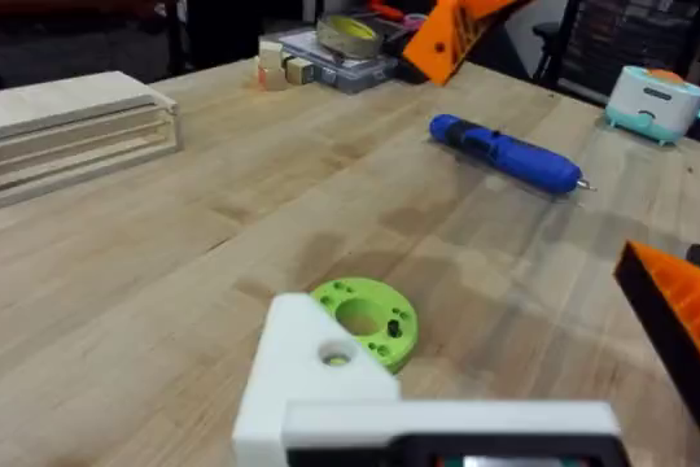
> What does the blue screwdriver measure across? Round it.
4 centimeters
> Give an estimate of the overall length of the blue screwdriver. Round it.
23 centimeters
